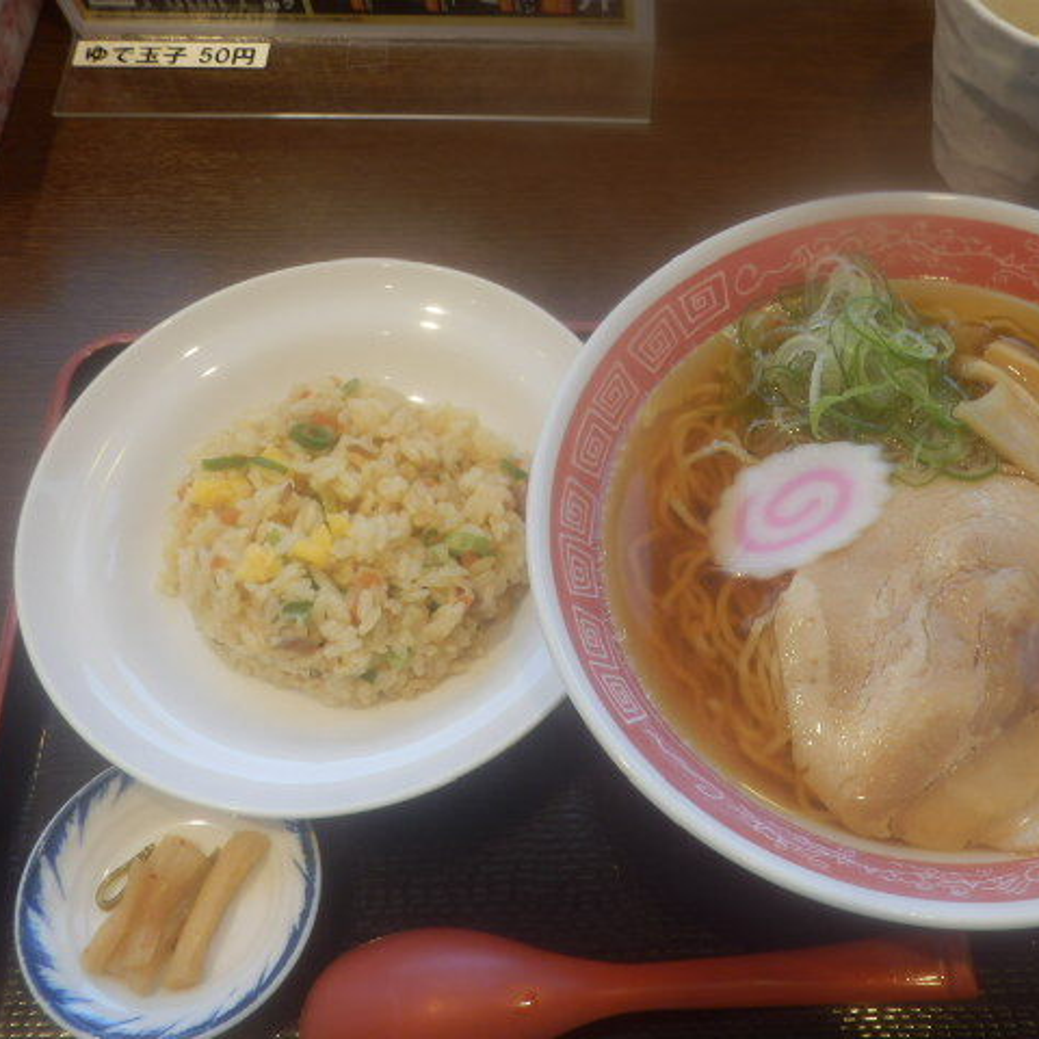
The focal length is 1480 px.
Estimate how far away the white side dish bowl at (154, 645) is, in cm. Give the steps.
Endpoints: (15, 613), (537, 613)
Real size ≈ 16.3 cm
Size in the image = 537 − 15 = 522 px
Distance = focal length × real size / size in the image = 1480 × 16.3 / 522 = 46.2 cm
